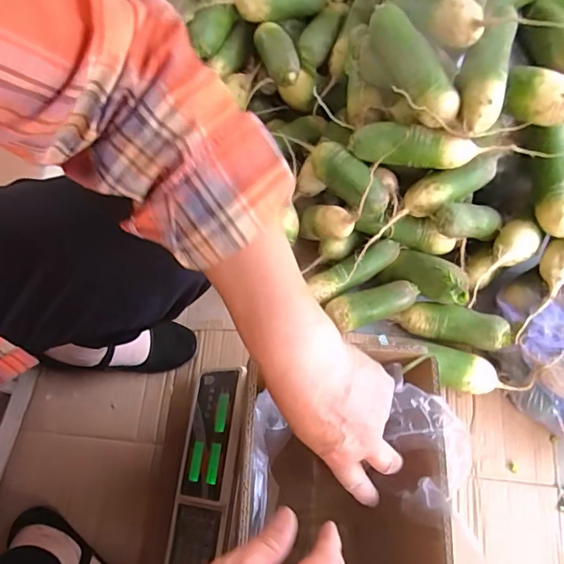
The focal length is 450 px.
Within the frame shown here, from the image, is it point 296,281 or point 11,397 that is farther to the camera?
point 11,397

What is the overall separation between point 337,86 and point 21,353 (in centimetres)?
65.6

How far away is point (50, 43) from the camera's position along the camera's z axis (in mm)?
220

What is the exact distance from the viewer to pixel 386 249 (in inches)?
29.57

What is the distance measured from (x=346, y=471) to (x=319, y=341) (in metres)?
0.11

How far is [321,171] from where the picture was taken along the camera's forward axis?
2.416 ft

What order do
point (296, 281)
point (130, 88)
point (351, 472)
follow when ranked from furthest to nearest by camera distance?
point (351, 472), point (296, 281), point (130, 88)

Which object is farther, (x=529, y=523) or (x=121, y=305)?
(x=529, y=523)

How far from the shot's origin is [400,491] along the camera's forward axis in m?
0.35

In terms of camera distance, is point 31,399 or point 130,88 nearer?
point 130,88

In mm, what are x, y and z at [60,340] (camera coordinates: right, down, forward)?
(-211, 59, 411)

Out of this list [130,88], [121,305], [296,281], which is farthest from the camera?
[121,305]

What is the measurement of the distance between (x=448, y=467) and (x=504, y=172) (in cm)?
63.6

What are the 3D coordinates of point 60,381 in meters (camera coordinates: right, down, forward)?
(-0.353, 0.163, 0.679)

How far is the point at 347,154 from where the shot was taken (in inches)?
28.50

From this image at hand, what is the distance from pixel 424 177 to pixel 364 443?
0.53m

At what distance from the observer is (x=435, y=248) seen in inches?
29.53

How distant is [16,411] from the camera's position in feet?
2.11

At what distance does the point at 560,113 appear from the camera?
696 mm

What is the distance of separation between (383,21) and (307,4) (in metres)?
0.25

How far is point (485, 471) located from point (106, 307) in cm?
61.4

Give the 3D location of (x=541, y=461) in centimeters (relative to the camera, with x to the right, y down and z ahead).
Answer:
(40.1, 28.6, 69.0)

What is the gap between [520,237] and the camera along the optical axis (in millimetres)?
728
